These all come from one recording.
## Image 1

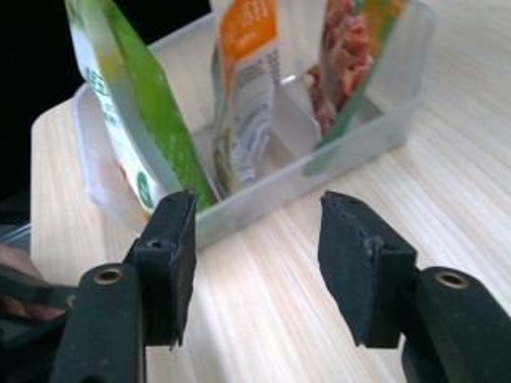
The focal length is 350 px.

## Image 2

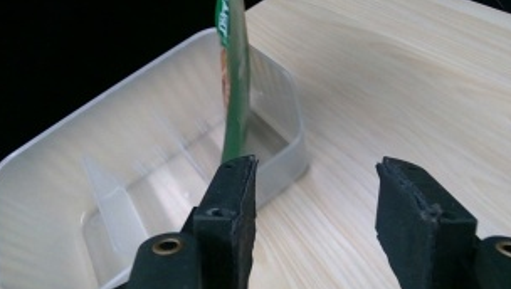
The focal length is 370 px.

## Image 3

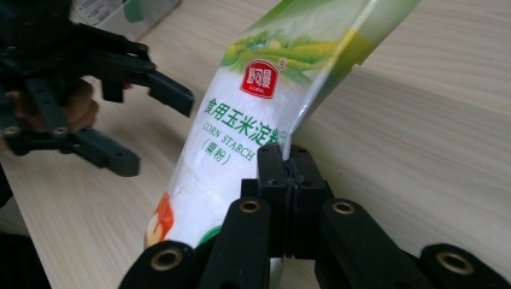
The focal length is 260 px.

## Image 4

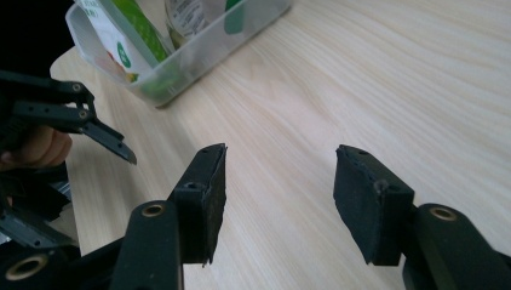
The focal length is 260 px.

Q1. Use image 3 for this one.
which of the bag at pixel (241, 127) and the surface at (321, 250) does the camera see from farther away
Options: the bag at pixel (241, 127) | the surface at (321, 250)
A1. the bag at pixel (241, 127)

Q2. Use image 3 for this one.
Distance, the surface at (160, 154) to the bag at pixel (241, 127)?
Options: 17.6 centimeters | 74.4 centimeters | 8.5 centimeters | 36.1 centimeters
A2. 17.6 centimeters

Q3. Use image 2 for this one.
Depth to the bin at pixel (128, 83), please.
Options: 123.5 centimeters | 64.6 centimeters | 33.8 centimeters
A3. 33.8 centimeters

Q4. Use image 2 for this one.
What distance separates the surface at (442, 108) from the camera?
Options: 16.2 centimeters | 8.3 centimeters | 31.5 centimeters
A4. 31.5 centimeters

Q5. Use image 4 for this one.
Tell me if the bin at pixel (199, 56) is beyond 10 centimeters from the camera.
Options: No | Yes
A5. Yes

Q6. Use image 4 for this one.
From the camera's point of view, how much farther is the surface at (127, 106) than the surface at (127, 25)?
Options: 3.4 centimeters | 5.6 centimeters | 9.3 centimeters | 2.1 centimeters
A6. 9.3 centimeters

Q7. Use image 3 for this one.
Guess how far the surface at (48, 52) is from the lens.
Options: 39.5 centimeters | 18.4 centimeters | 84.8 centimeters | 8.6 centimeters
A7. 18.4 centimeters

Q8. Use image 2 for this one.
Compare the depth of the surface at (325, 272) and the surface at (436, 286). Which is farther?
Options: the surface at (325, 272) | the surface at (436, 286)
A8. the surface at (325, 272)

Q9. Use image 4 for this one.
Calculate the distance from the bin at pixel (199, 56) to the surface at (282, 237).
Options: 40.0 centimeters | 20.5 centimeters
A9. 20.5 centimeters

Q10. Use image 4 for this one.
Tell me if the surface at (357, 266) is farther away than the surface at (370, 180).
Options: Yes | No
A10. Yes

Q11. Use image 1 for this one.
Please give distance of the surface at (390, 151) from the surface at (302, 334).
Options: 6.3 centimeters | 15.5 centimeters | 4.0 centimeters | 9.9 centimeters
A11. 15.5 centimeters

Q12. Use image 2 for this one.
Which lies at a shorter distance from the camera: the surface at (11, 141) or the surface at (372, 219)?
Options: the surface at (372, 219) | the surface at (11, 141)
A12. the surface at (372, 219)

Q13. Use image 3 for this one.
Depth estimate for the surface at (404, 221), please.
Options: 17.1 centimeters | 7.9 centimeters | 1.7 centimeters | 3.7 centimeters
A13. 17.1 centimeters

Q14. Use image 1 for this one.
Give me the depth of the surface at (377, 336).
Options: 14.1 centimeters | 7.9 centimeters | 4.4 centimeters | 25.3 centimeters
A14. 7.9 centimeters

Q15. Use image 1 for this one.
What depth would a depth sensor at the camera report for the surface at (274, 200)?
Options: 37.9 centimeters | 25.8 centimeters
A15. 25.8 centimeters

